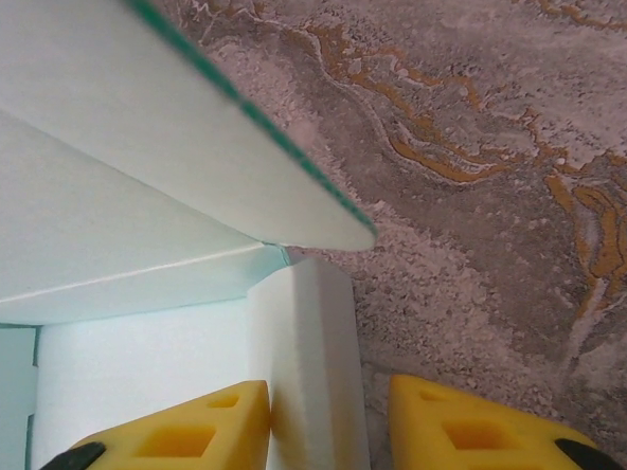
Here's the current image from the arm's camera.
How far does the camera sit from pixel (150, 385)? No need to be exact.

15 cm

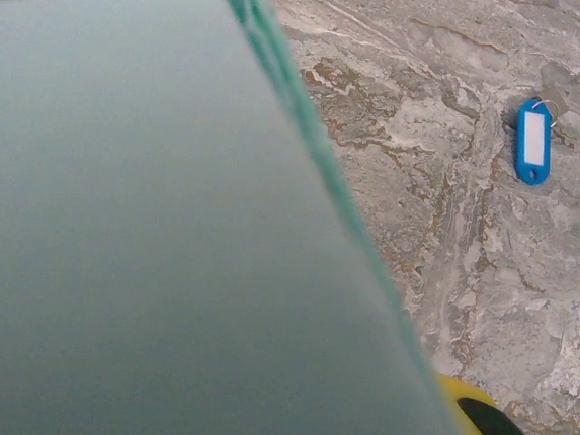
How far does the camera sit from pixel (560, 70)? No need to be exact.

25 cm

